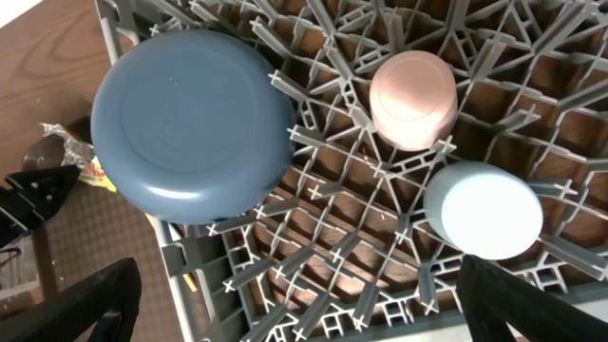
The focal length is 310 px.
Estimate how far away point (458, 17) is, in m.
0.265
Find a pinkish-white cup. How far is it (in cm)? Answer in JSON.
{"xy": [412, 93], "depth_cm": 21.0}
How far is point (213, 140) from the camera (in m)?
0.271
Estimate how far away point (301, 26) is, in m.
0.343
